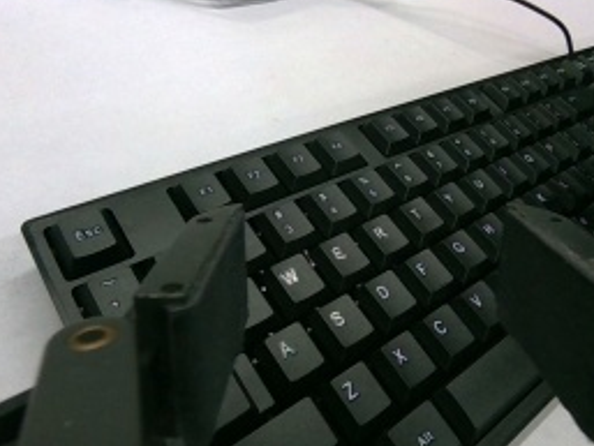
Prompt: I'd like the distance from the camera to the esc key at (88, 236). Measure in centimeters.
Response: 15

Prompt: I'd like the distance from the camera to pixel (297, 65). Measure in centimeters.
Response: 26

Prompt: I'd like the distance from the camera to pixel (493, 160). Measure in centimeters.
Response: 22

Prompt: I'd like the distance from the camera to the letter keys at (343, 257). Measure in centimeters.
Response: 16

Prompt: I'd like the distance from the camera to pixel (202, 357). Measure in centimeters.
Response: 8

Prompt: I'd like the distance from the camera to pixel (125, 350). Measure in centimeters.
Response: 7

